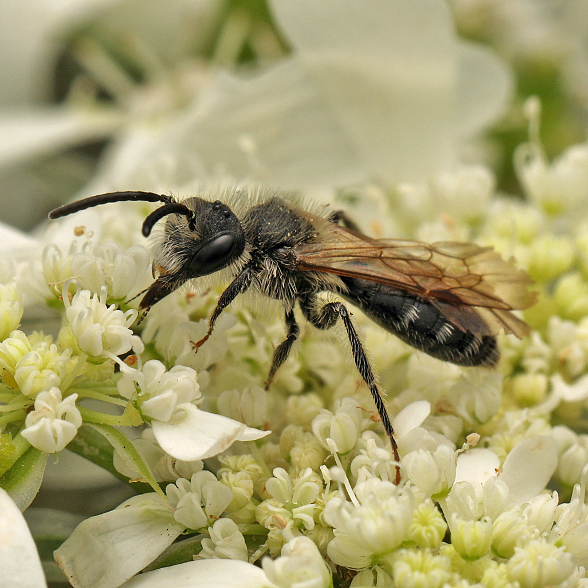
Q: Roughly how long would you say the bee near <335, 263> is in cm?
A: 1.2 cm
